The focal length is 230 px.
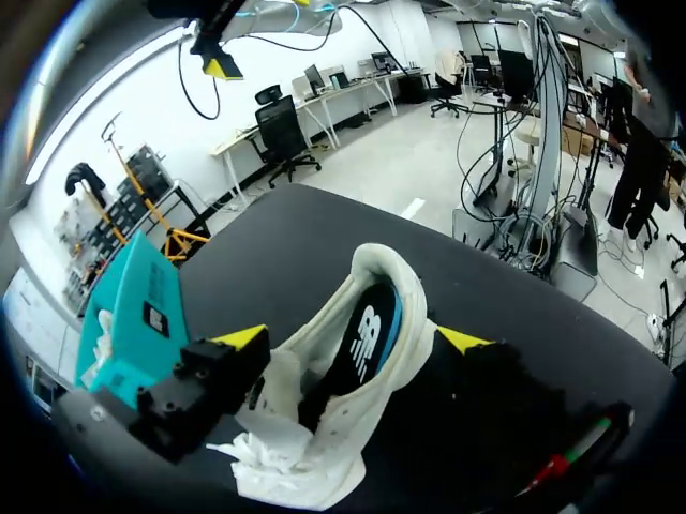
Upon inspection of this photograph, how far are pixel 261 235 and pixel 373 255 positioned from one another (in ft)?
1.15

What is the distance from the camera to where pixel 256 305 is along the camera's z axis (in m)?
0.32

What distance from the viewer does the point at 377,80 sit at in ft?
9.87

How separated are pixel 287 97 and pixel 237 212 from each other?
145.9 centimetres

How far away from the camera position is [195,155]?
2225mm

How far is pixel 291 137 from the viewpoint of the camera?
2.13 metres

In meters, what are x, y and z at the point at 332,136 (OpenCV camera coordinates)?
(-0.226, -1.745, 3.084)

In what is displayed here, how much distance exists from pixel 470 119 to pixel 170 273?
3.74 meters

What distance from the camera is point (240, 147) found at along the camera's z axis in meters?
2.55

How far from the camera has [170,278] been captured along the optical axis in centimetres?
40.1

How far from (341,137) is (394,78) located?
6.402 feet

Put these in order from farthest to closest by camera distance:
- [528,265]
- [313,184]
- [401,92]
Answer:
[401,92] → [313,184] → [528,265]

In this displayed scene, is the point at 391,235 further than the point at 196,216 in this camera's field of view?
No

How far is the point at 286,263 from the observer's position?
361 millimetres

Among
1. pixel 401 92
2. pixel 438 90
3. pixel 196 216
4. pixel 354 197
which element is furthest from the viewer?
pixel 401 92

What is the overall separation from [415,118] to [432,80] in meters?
1.36

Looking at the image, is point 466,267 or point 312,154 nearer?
point 466,267

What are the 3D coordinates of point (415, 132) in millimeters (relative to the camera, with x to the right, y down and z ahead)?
(901, -1605, 2618)

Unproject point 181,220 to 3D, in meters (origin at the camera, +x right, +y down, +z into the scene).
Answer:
(-2.248, -0.437, 2.430)

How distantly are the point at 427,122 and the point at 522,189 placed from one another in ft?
8.14

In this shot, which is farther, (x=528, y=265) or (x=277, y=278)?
(x=528, y=265)

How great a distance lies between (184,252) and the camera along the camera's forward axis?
2.09 metres

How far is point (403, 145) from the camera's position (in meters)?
2.40
